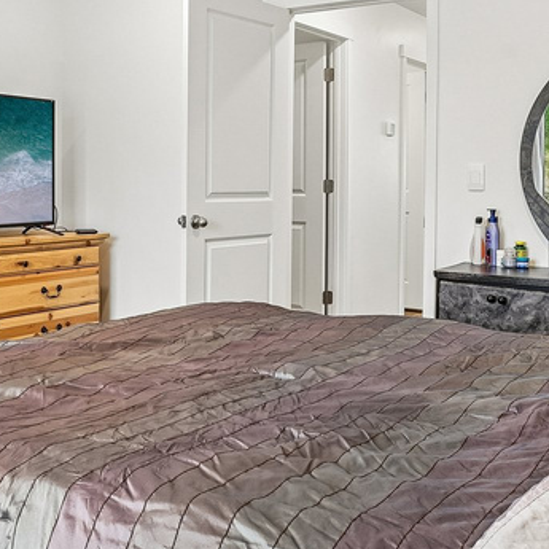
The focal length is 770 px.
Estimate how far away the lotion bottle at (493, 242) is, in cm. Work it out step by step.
Endpoints: (493, 208), (493, 268)
True size ≈ 27.7 cm
Size in the image = 268 - 208 = 60 px
Depth = focal length * true size / size in the image = 770 * 27.7 / 60 = 355.5 cm
